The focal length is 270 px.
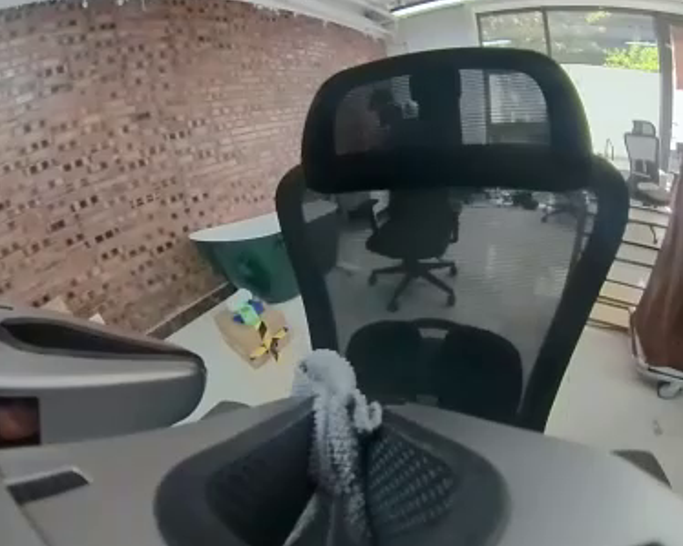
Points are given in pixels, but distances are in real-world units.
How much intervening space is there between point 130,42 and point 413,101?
2.051 meters

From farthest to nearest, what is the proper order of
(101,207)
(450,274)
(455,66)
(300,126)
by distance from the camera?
(300,126) → (101,207) → (450,274) → (455,66)

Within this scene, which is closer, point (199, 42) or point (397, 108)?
point (397, 108)

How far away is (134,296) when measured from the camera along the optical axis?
1.555 metres

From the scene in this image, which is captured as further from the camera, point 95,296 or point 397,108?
point 95,296

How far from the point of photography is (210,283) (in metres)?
2.015

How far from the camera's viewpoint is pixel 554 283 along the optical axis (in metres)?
0.320

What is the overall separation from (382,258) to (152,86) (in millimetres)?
1971

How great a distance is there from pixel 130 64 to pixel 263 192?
138.7 cm

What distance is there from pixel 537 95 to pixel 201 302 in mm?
2167

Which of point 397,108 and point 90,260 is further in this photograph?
point 90,260

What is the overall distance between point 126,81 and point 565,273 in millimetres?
2188

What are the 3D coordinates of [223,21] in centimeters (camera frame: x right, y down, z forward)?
(-90.5, -193.8, 155.0)

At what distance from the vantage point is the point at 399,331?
435 millimetres

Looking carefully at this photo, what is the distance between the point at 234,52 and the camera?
5.622 feet

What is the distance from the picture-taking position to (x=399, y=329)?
433 millimetres

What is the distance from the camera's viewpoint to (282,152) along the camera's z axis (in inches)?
92.00

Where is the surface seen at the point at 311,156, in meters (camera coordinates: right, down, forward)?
(-0.039, -0.151, 0.336)

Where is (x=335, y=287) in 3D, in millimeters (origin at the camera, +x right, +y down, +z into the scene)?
(-10, 24, 451)

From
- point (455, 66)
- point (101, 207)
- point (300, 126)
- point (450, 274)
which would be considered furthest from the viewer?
point (300, 126)

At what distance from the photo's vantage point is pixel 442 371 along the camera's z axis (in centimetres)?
42.6

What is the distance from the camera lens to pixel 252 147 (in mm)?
2077

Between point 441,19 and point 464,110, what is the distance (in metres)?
4.158
